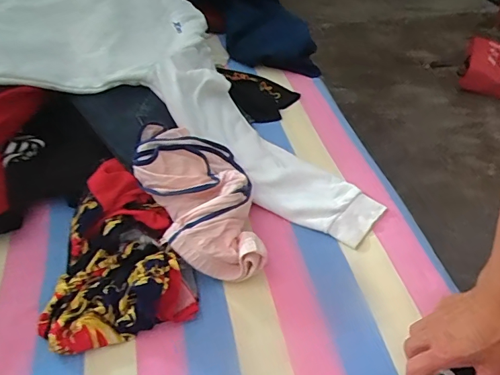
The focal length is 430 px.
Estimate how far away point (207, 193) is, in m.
0.55
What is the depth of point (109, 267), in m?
0.52
